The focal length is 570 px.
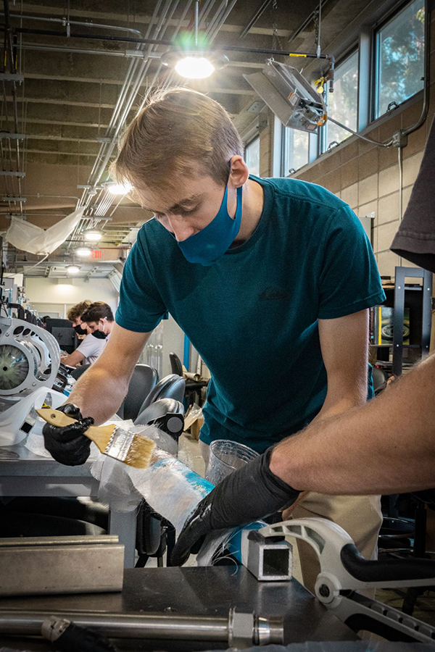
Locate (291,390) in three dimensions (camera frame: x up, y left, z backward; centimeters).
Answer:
(-16, -18, -136)

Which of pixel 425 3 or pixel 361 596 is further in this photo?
pixel 425 3

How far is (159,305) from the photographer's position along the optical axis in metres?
1.52

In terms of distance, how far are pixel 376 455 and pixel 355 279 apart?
26.1 inches

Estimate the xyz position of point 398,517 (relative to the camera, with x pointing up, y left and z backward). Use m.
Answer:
(-1.10, -1.03, -3.23)

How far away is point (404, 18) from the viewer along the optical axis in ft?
14.4

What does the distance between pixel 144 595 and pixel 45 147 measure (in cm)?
828

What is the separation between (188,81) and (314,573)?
544 cm

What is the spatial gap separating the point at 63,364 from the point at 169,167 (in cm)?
375

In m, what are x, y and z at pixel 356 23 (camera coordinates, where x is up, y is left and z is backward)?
(2.61, -1.20, -4.88)

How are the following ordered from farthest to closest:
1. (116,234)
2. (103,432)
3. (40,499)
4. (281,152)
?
(116,234) → (281,152) → (40,499) → (103,432)

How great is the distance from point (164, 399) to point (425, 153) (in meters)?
1.91

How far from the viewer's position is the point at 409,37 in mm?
4316

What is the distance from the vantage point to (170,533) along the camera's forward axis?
1.92 m

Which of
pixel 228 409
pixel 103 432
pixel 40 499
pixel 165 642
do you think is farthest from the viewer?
pixel 40 499

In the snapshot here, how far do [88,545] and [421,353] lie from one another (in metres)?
3.32

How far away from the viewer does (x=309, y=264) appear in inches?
49.9

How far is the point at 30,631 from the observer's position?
60 cm

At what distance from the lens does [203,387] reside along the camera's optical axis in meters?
6.70

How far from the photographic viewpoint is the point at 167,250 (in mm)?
1414

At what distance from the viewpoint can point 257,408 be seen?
138cm

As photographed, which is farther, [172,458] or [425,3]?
[425,3]

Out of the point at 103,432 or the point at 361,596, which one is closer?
the point at 361,596
